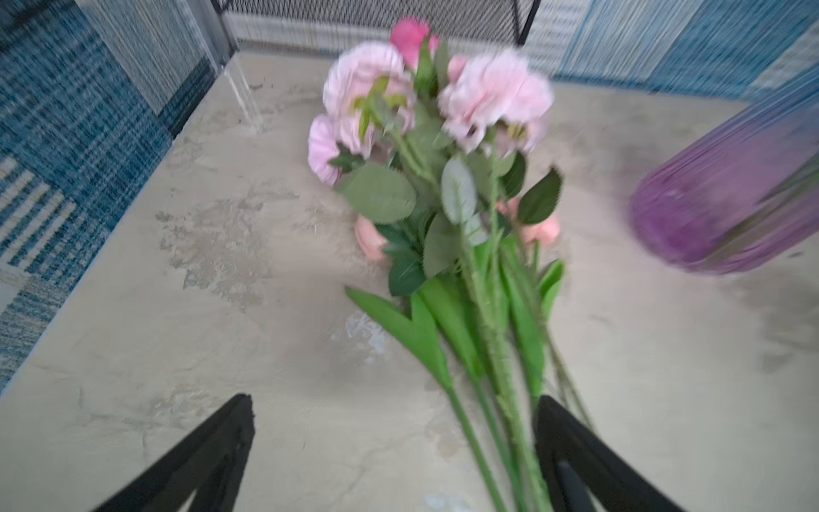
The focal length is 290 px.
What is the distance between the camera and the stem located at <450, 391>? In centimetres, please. 20
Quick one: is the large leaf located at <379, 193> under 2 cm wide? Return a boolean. false
